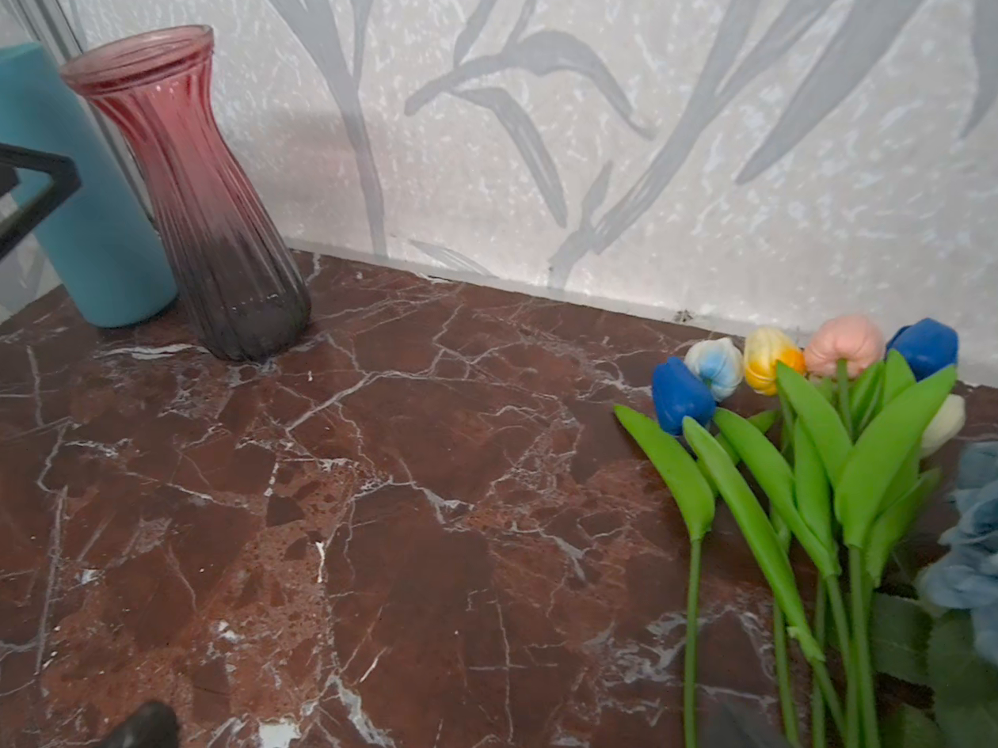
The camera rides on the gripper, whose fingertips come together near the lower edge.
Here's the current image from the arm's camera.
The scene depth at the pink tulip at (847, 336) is 30.4 cm.
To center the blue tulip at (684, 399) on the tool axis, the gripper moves 14.5 cm right and 4.4 cm down.
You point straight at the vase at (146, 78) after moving 18.5 cm left and 11.7 cm up.
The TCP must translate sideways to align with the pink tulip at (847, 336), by 23.2 cm right.
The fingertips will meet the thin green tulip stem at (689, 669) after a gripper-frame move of 11.8 cm right, 12.3 cm down and 11.5 cm forward.
